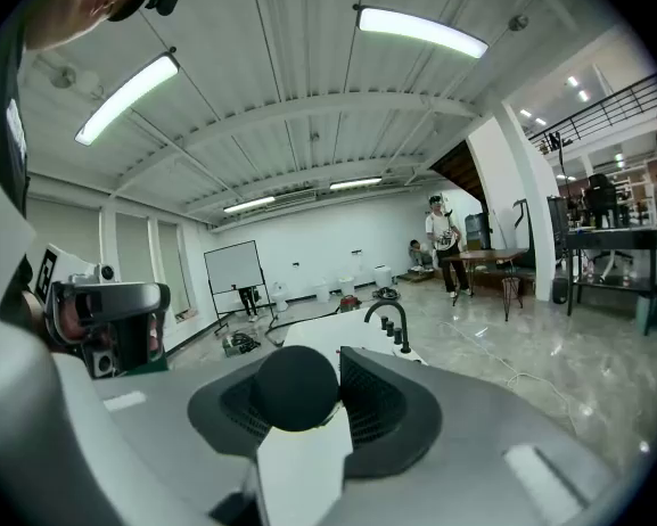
<question>How much larger is the depth of the surface at <369, 277> than that of the surface at <293, 191>? (in centimeters) No need to be exact. Reply in plain English.</question>
<answer>I'd say 102 cm.</answer>
<question>How much distance lies between the surface at <293, 191> and the surface at <326, 311>, point to point? (in centimeters) No need to be exact. Reply in plain English.</question>
<answer>Estimated: 301 cm.</answer>
<question>Can you tell how far the surface at <388, 323> is from the camera? (in centimeters) No need to be exact. Reply in plain English.</question>
<answer>Approximately 101 cm.</answer>
<question>Give me the range from the camera to the surface at <412, 159>. (in centimeters) No need to be exact. Reply in plain English.</question>
<answer>339 cm, roughly.</answer>
<question>How far away does the surface at <326, 311> sit from the point where this was shot? (in centimeters) No need to be exact. Reply in plain English.</question>
<answer>373 cm, roughly.</answer>
<question>The surface at <210, 178> is it farther from camera than the surface at <216, 296>? Yes or no?</question>
<answer>No</answer>
